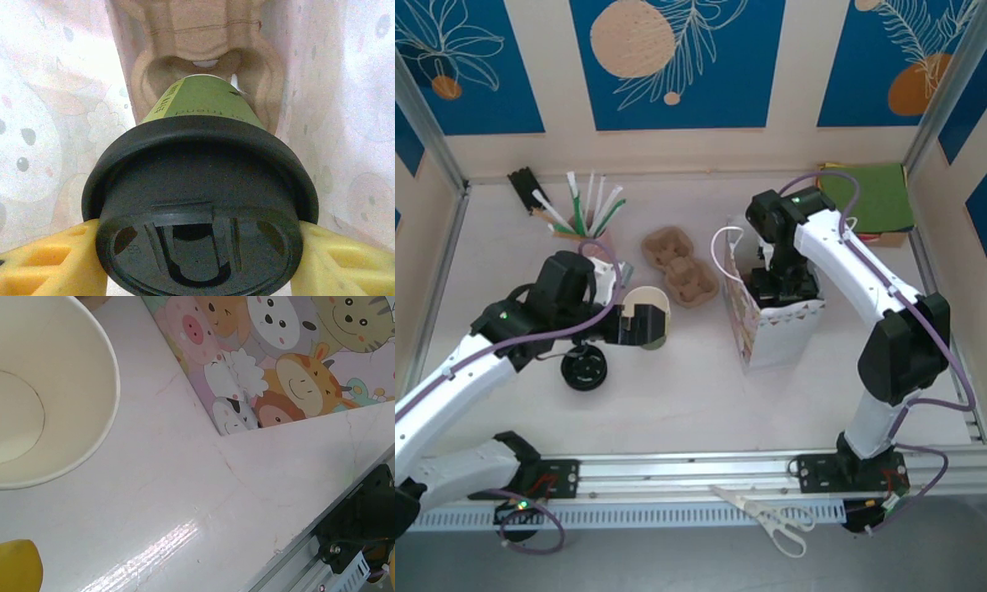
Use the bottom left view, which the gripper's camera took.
In this wrist-cam shot, is the empty lidless cup at (13, 373) on the left or the right side of the fingers? Left.
Along the approach axis only, how far from the fingertips to the empty lidless cup at (13, 373)? About 150 mm.
vertical offset of the empty lidless cup at (13, 373) from the tool axis in the gripper's own frame? 5 mm up.
